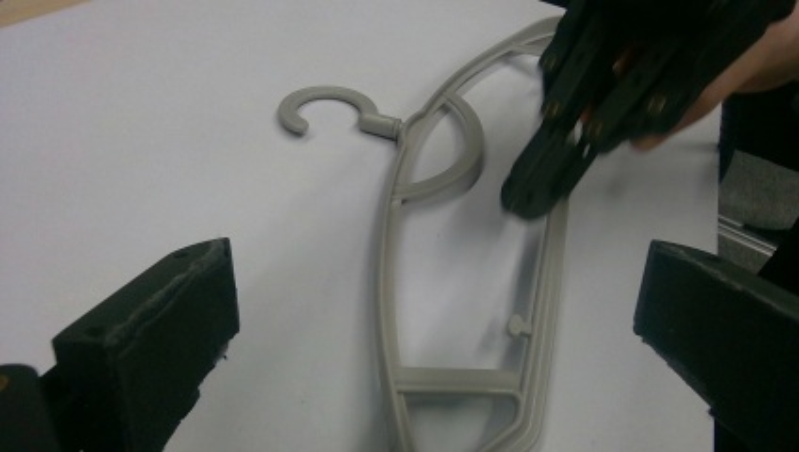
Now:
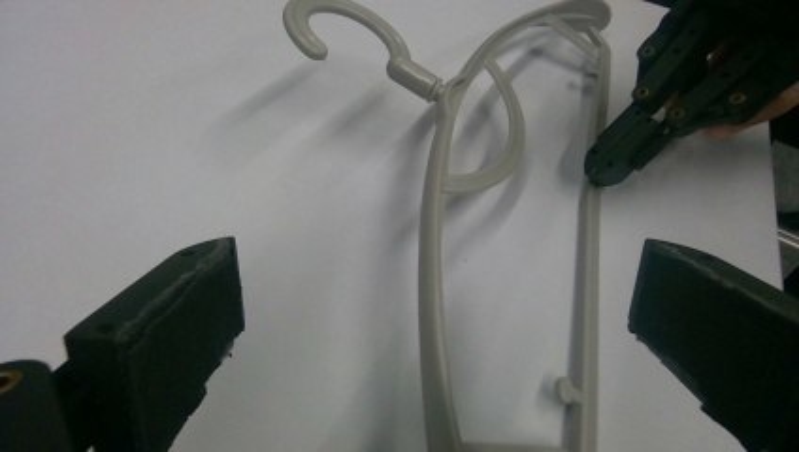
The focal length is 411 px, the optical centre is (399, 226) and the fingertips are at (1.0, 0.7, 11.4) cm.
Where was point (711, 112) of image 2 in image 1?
[631, 122]
